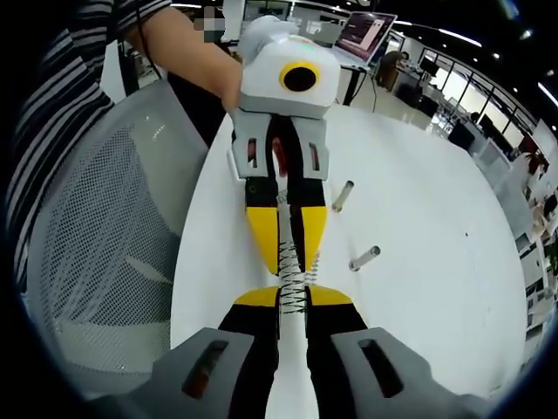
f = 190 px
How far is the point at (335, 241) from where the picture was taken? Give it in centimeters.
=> About 24.5 centimeters
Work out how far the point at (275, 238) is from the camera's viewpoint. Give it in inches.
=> About 4.8 inches
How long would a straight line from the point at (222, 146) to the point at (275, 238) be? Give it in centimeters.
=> About 27.9 centimeters
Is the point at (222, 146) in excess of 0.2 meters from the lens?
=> Yes
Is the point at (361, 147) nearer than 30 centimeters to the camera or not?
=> No
